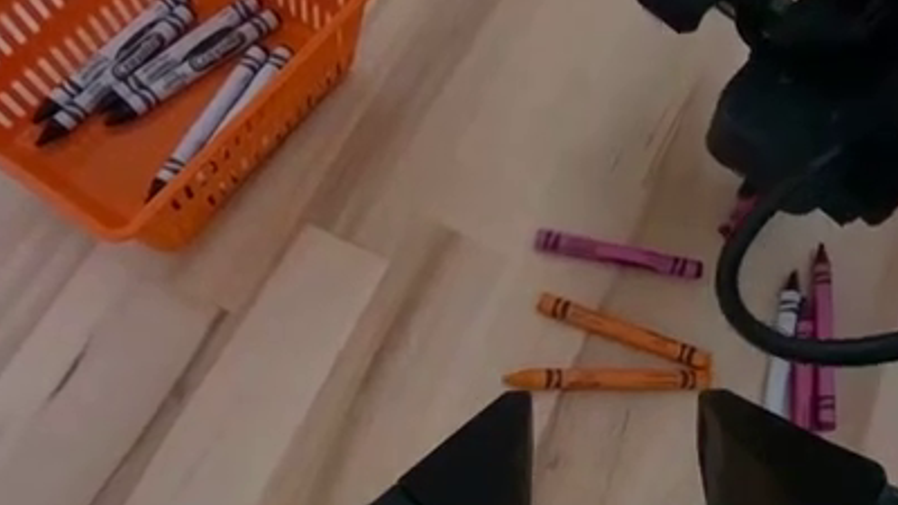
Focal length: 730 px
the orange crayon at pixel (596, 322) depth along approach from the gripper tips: 20.7 cm
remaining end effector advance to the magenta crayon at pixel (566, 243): 22.8 cm
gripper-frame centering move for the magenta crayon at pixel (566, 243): left: 0.8 cm and down: 3.3 cm
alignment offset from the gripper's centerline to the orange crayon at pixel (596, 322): right: 0.5 cm and down: 6.4 cm
